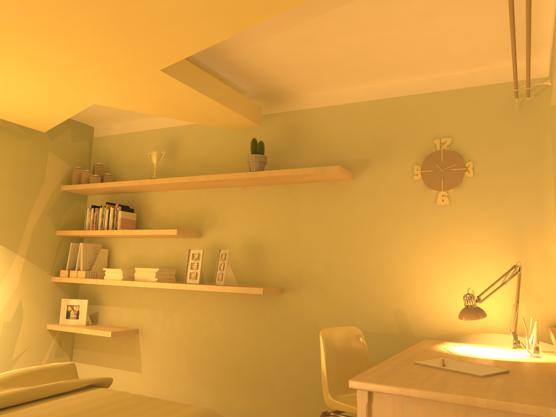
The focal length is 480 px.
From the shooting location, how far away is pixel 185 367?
376 cm

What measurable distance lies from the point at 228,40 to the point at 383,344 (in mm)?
2106

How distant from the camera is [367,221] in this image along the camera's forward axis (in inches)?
128

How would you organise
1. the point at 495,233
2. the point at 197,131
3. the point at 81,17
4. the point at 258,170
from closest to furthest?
the point at 81,17, the point at 495,233, the point at 258,170, the point at 197,131

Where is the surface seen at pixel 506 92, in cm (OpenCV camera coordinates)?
(141, -72, 297)

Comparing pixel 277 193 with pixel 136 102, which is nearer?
pixel 136 102

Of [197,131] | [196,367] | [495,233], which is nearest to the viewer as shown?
[495,233]

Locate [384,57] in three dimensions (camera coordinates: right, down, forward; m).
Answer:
(0.65, -0.92, 2.92)

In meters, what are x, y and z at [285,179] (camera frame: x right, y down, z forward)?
(0.06, -0.20, 3.41)

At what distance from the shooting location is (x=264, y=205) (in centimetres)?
364

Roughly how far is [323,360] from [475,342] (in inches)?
38.5

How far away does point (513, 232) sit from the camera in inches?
112

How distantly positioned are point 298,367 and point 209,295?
35.3 inches

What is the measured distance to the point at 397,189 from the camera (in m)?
3.19

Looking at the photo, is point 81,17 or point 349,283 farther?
point 349,283

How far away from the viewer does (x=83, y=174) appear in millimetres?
4205

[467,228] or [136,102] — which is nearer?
[467,228]

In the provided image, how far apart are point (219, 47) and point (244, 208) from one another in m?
1.28

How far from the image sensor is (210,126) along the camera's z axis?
13.0 feet

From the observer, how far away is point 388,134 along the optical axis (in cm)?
327

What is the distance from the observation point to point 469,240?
9.66 feet

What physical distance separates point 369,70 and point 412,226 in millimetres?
1048

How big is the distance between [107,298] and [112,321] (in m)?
0.21
